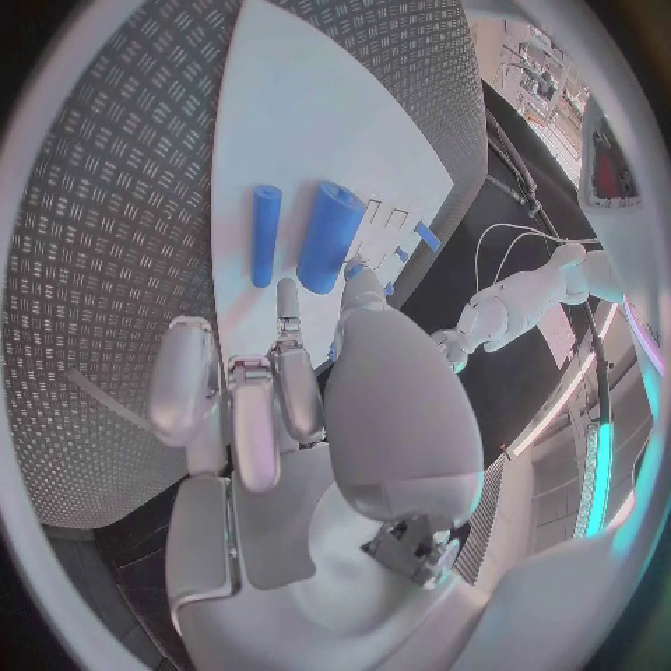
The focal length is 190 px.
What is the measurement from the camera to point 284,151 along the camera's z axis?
0.260ft

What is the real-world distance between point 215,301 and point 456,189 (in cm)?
46.2

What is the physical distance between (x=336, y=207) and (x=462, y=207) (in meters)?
0.590

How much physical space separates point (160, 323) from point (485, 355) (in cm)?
123.3

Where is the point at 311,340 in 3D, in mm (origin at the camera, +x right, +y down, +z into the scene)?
(-28, 7, 273)

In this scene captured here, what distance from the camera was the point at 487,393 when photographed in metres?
0.840

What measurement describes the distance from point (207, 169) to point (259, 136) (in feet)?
0.089

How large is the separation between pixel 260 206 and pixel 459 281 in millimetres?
913

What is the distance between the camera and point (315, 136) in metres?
0.083

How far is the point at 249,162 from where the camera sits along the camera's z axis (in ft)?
0.236

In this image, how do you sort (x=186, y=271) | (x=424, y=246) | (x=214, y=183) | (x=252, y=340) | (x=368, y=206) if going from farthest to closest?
(x=424, y=246) > (x=252, y=340) > (x=368, y=206) > (x=186, y=271) > (x=214, y=183)

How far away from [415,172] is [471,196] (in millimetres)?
506

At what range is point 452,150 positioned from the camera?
188mm

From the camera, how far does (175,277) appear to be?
86 millimetres

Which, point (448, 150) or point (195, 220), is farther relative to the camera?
point (448, 150)

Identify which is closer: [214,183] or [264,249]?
[214,183]

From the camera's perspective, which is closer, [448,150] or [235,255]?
[235,255]

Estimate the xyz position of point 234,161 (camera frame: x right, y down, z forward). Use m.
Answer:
(-0.044, -0.064, 0.067)

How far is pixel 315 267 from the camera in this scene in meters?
0.127

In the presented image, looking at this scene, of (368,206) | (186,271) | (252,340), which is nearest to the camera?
(186,271)

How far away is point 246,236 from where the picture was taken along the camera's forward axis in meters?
0.099

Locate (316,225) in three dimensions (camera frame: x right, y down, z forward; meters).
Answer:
(-0.008, -0.054, 0.110)

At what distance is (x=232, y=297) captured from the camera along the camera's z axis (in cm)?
12.1
